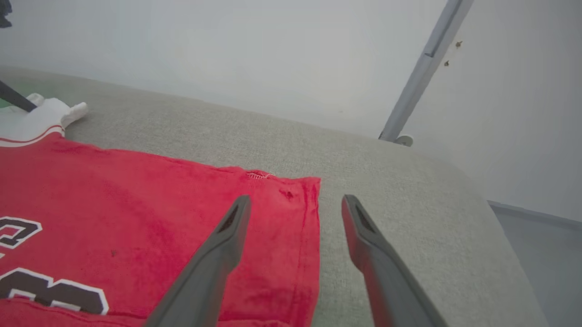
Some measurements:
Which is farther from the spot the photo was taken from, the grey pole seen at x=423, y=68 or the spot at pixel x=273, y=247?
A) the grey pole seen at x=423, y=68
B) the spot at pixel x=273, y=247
A)
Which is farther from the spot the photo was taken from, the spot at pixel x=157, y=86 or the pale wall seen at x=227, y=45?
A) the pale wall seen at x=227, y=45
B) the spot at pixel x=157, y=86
B)
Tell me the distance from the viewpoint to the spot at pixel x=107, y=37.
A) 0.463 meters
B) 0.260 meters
A)
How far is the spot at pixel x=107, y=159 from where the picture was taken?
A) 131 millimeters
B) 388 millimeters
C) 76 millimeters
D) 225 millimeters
D)
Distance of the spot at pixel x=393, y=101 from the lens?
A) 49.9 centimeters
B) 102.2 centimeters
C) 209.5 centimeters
A)
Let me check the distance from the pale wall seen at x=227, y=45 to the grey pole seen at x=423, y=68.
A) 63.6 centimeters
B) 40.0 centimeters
B)
